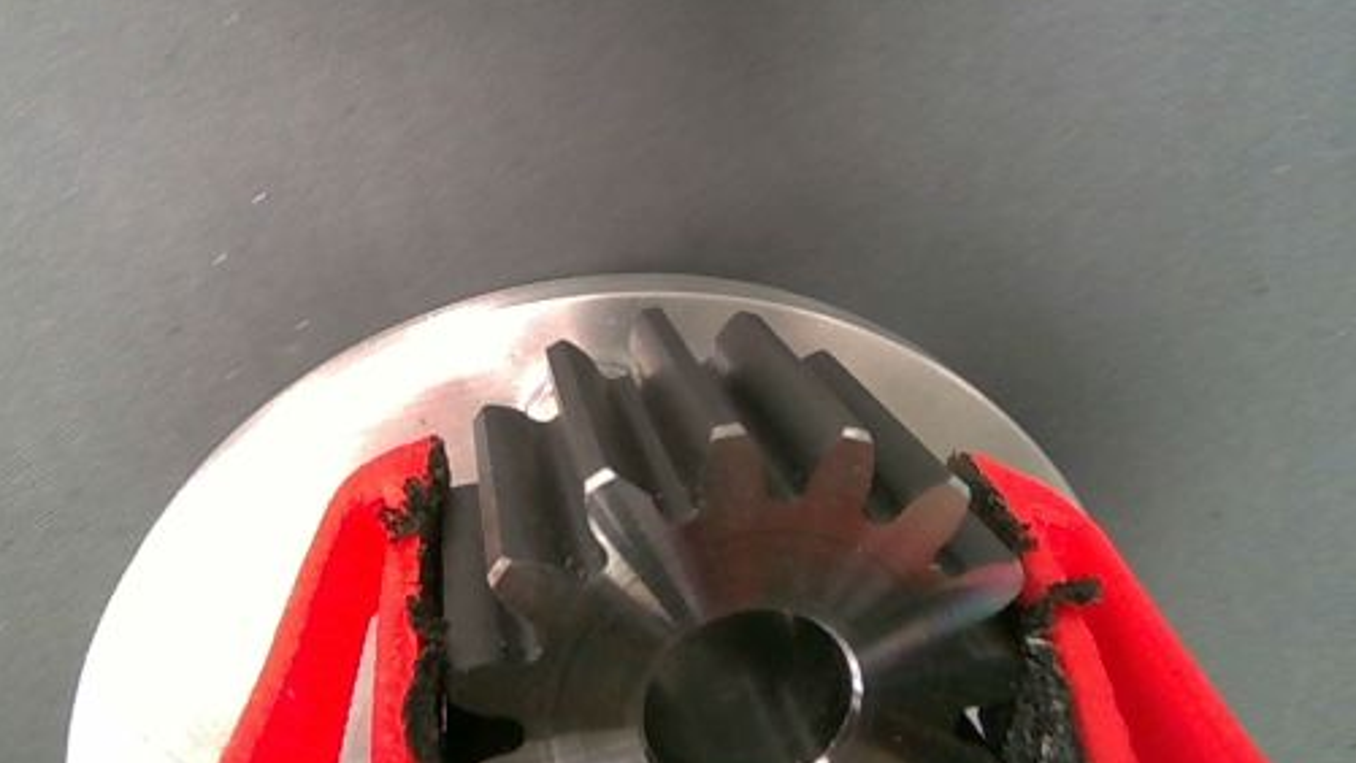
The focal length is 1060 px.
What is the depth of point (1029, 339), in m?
0.119
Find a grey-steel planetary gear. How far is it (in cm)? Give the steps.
Pixel: (724, 591)
Edge pixels: (445, 592), (1016, 592)
Span in the image = 1016 − 445 = 571 px
Actual span ≈ 4.2 cm
Depth = focal length × actual span ÷ span in the image = 1060 × 4.2 ÷ 571 = 7.8 cm
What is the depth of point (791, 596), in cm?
7.4
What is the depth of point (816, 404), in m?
0.077
